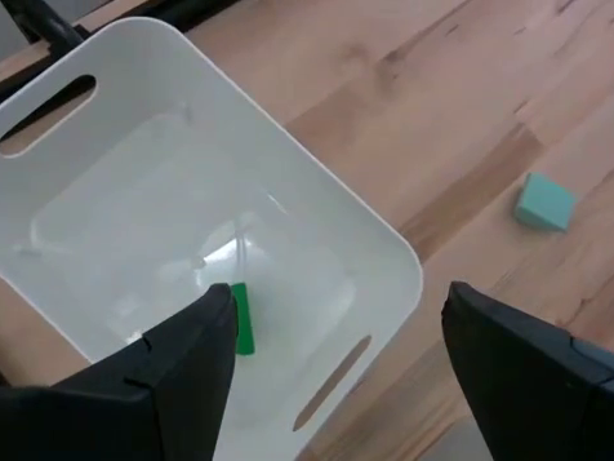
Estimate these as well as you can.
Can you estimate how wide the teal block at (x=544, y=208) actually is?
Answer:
0.039 metres
